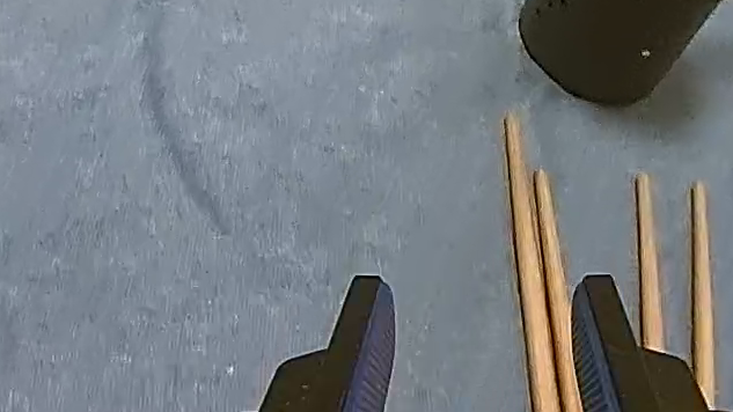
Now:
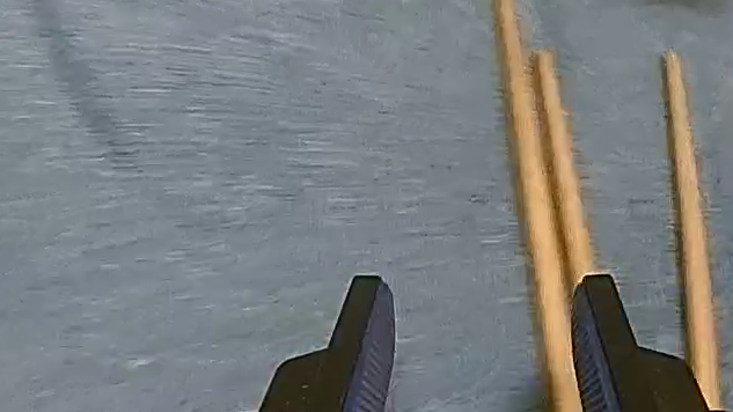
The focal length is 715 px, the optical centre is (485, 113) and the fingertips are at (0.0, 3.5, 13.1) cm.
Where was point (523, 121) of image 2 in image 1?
[523, 220]
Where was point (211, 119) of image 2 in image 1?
[289, 204]
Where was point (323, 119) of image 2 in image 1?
[372, 211]
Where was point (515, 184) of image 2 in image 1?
[516, 268]
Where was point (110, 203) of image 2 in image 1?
[214, 257]
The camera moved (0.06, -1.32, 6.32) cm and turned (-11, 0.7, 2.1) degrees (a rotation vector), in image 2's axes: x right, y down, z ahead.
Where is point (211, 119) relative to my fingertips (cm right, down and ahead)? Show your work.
Match in image 1: (289, 204)
Lens distortion: too large to triangulate
Depth by eye ≈ 17.0 cm
Right of the camera ≈ -6.9 cm
Down from the camera ≈ 0.2 cm
From the fingertips = (right, down, depth) − fingertips = (-6.9, 0.2, 17.0) − (0.0, 3.5, 13.1) = (-6.9, -3.3, 3.9) cm
Between the fingers? no
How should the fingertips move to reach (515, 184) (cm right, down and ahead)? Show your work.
Match in image 1: (516, 268)
Lens distortion: small
Corrected for the turn = (516, 268) rotated by (11, -0.7, -2.1) degrees = (510, 127)
Parallax in y = 127 − 184 = -57 px
Pixels from centre = 127 − 113 = 14 px
Depth = (focal length × move down − pixels from centre × move ahead) ÷ parallax = (715 × (-1.32) − 14 × 6.32) ÷ (-57) = (-943.8 − 88.48) ÷ (-57) = -1032.28 ÷ (-57) = 18.1 cm
Right of the camera = (x − centre x) × depth ÷ focal length = (515 − 485) × 18.1 ÷ 715 = 0.8 cm
Down from the camera = (y − centre y) × depth ÷ focal length = (184 − 113) × 18.1 ÷ 715 = 1.8 cm
From the fingertips = (right, down, depth) − fingertips = (0.8, 1.8, 18.1) − (0.0, 3.5, 13.1) = (0.8, -1.7, 5.0) cm
Between the fingers? no
